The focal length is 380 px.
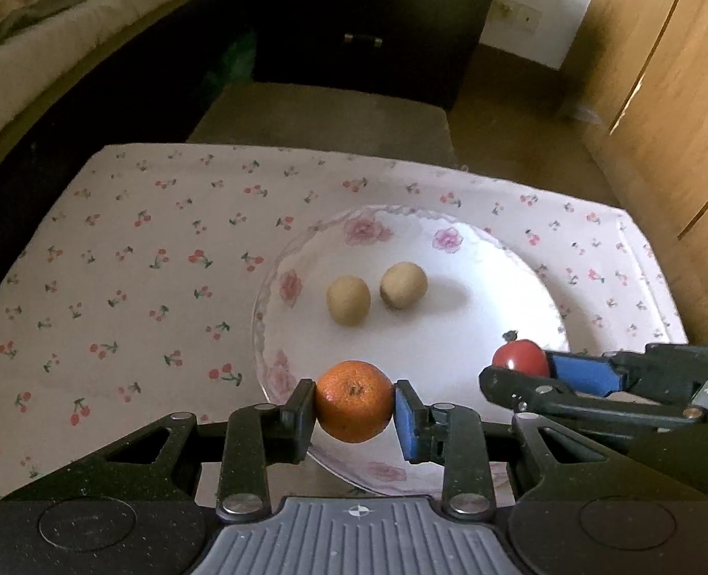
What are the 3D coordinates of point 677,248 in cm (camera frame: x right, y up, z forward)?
(73.2, 9.6, 63.9)

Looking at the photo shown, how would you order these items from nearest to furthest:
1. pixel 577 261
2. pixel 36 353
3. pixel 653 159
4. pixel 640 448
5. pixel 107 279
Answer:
1. pixel 640 448
2. pixel 36 353
3. pixel 107 279
4. pixel 577 261
5. pixel 653 159

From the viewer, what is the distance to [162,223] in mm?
264

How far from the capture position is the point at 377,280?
24.9 cm

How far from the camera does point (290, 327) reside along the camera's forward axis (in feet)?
0.690

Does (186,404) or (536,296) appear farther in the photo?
(536,296)

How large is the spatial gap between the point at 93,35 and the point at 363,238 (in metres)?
0.356

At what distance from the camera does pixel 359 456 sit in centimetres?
17.3

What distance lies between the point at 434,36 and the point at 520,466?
97.4cm

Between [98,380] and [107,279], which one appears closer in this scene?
[98,380]

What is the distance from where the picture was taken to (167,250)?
251 millimetres

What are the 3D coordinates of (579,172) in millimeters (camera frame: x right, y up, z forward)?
(639, 332, 926)

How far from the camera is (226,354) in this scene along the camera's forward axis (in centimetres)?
21.3

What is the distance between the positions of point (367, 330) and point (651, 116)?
39.48 inches

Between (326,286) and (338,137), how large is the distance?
20.5cm

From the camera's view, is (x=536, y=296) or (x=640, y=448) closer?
(x=640, y=448)

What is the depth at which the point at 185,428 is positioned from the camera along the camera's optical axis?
8.6 cm

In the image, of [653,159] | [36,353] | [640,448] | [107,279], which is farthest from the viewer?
[653,159]

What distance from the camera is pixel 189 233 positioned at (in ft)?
0.862

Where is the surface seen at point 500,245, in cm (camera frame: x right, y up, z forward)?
(10.1, 2.9, 25.0)

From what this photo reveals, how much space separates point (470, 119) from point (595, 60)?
0.526 metres

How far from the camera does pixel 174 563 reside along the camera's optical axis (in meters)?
0.041

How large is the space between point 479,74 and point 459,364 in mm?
1280
